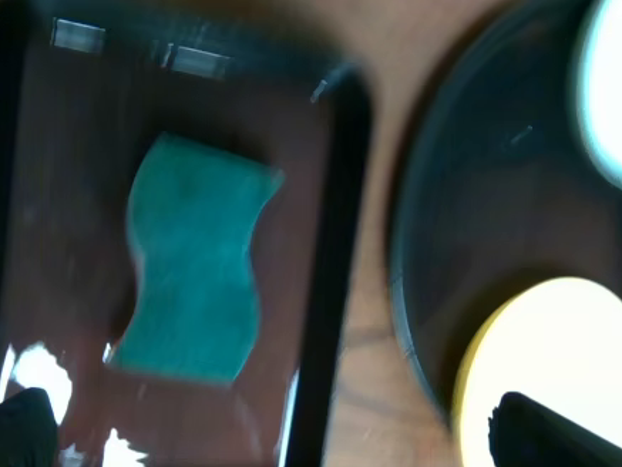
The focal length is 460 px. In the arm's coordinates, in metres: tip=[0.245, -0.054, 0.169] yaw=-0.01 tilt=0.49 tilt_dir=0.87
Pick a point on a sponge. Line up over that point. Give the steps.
Sponge: pixel (194, 258)
Going straight down, the gripper lands at: (176, 293)
Error right in the picture ~ 0.009 m
Error up in the picture ~ 0.017 m
Picture right, in the arm's axes = (cos(yaw), sin(yaw)) = (cos(-0.01), sin(-0.01)) = (1.000, -0.010)
Picture up, in the arm's axes = (-sin(yaw), cos(yaw)) = (0.010, 1.000)
Move = error right * picture right + error up * picture up = 0.009 * (1.000, -0.010) + 0.017 * (0.010, 1.000) = (0.009, 0.017) m
New position = tip + move = (0.245, -0.054) + (0.009, 0.017) = (0.254, -0.037) m
Distance to move = sqrt(0.009**2 + 0.017**2) = 0.019 m
Lined up before the move (within 0.02 m)? 0.019 < 0.02, so yes
